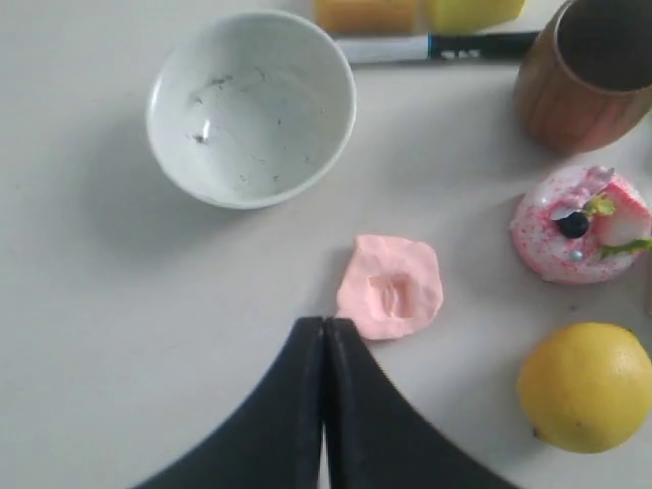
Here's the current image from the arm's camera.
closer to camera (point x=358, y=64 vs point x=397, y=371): point x=397, y=371
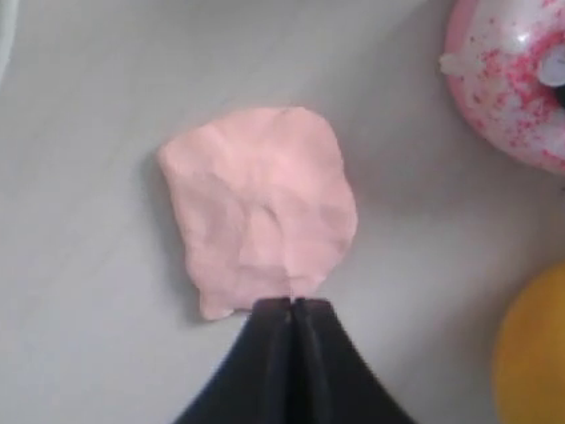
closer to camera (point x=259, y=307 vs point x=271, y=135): point x=259, y=307
